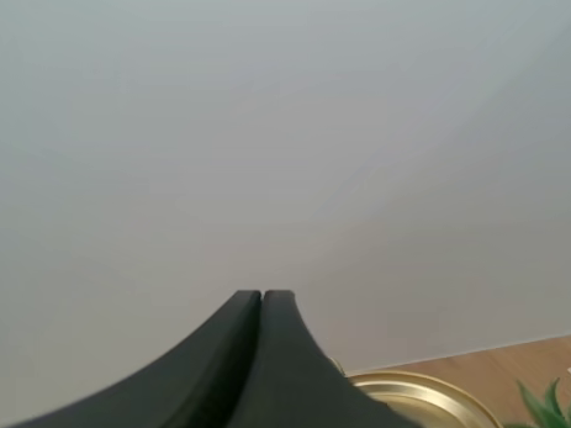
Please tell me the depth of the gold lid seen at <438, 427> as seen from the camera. The gold lid seen at <438, 427> sits about 33.4 centimetres away.
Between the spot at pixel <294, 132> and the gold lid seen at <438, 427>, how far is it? About 27.8 centimetres.
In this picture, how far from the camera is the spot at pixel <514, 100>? Roughly 46.1 centimetres.
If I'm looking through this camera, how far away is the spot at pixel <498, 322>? 52.6 centimetres or so.
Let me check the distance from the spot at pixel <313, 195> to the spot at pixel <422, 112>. They're about 13.4 centimetres apart.
